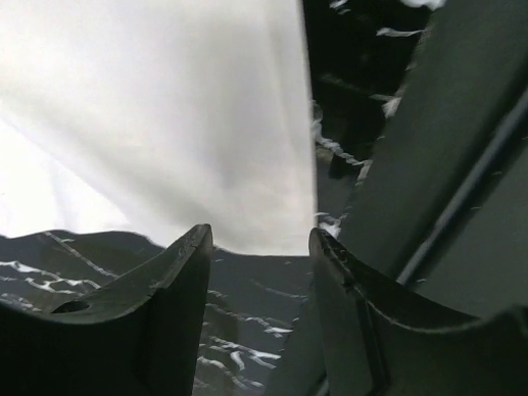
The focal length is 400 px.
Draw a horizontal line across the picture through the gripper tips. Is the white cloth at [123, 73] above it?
Yes
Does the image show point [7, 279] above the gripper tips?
No
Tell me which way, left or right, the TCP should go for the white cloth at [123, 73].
Left
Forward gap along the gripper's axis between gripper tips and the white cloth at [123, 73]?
2.1 inches
